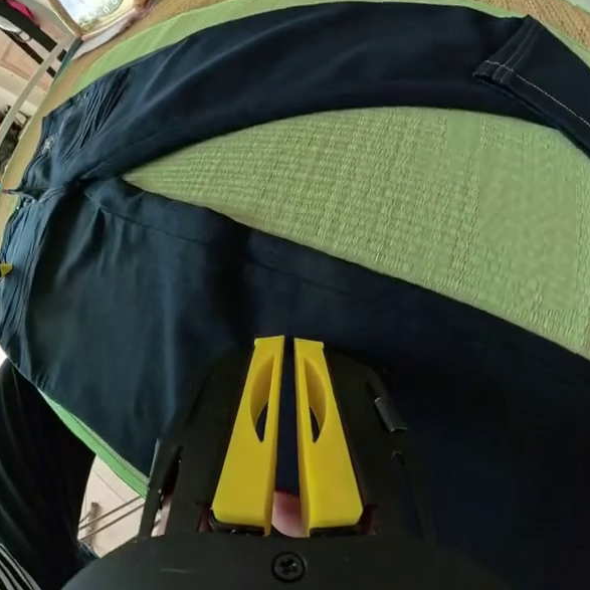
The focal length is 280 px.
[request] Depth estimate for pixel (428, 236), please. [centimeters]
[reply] 19.4 cm.
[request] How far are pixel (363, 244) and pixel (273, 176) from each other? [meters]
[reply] 0.102 m.
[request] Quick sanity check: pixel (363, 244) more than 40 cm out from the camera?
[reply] No.
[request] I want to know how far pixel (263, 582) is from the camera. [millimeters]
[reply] 33 mm.
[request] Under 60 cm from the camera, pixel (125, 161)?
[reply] Yes.
